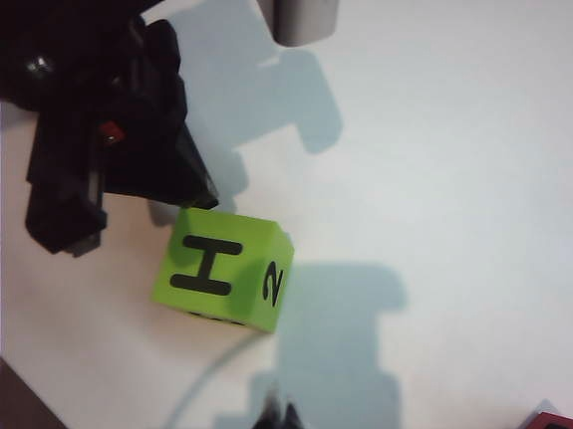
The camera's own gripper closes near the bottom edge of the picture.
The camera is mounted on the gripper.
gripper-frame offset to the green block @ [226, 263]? 1.6 in to the left; 1.6 in down; 4.5 in forward.
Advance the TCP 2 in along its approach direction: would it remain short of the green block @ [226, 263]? Yes.
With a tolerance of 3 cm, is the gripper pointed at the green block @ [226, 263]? No.
